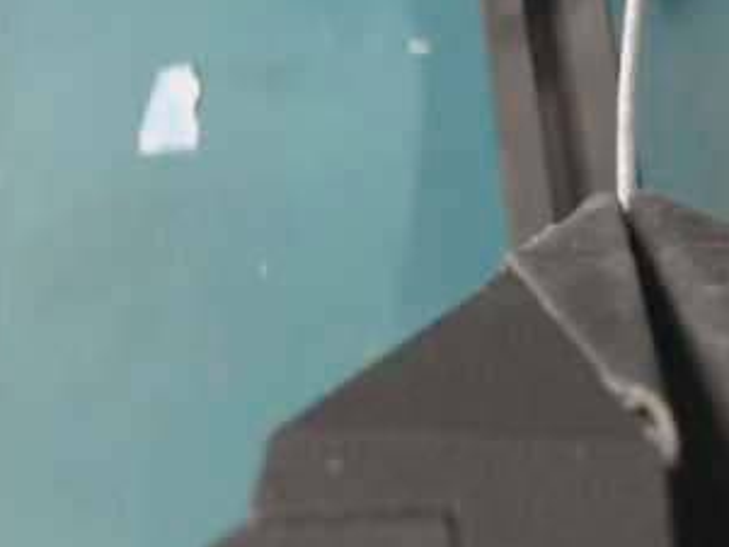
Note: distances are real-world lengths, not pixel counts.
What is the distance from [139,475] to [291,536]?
0.588 feet

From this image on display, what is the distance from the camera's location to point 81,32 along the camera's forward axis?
30.6cm

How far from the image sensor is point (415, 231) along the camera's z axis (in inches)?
10.61

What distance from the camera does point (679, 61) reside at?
0.280 metres

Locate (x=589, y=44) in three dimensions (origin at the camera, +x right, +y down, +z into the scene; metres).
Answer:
(0.034, -0.035, 0.237)

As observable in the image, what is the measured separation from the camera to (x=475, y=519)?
0.079 m

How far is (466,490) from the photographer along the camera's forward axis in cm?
8.1

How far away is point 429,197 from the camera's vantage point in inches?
10.74

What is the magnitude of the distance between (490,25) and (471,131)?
38 mm

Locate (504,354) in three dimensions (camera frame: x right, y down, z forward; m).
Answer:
(0.009, 0.005, 0.101)

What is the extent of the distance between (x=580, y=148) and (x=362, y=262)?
2.08 inches

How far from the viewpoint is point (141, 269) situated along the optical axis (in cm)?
27.4

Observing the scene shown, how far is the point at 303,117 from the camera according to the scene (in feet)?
0.940

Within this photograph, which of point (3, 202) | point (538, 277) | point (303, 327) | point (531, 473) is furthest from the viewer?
point (3, 202)

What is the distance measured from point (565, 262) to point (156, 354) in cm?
14.9

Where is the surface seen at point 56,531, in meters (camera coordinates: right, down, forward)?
(-0.047, 0.040, 0.250)

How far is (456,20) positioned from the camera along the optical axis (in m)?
0.294

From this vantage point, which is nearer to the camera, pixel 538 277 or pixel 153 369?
pixel 538 277

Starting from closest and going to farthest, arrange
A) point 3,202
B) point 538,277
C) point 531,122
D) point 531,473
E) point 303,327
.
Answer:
1. point 531,473
2. point 538,277
3. point 531,122
4. point 303,327
5. point 3,202

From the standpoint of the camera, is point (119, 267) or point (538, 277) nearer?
point (538, 277)

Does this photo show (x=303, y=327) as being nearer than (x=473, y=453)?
No

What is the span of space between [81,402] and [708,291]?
0.542ft

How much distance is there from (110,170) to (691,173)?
0.339ft
